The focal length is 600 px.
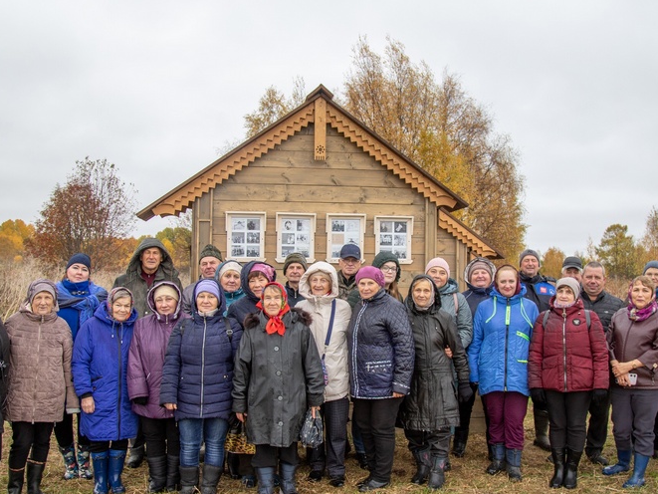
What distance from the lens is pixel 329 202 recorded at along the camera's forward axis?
35.0 ft

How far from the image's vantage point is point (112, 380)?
5315mm

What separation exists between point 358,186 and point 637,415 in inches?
250

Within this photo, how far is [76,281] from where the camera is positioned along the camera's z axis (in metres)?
6.14

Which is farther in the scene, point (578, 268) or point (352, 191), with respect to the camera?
point (352, 191)

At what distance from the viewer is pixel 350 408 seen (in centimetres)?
810

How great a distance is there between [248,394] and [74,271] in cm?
235

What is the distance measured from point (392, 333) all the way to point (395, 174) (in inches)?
225

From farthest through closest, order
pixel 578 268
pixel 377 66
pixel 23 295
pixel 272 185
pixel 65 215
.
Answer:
1. pixel 377 66
2. pixel 65 215
3. pixel 23 295
4. pixel 272 185
5. pixel 578 268

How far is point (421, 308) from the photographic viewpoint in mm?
5656

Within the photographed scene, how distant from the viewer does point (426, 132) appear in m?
26.3

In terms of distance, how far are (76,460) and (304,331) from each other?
2.79m

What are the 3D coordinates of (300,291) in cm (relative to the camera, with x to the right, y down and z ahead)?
(-27, 43, 585)

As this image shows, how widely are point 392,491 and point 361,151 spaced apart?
262 inches

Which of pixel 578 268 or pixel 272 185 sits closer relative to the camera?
pixel 578 268

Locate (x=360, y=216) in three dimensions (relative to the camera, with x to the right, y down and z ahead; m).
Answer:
(0.57, -0.53, 10.63)

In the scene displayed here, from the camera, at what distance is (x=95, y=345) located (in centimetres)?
535

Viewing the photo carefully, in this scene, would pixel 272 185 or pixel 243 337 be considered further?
pixel 272 185

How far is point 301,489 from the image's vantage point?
5530 millimetres

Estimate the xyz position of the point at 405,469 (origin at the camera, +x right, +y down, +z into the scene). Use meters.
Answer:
(0.79, 2.30, 6.12)

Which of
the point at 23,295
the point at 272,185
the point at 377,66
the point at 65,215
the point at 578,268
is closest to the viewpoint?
the point at 578,268

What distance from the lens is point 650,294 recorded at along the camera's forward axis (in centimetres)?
543

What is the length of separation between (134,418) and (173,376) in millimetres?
586
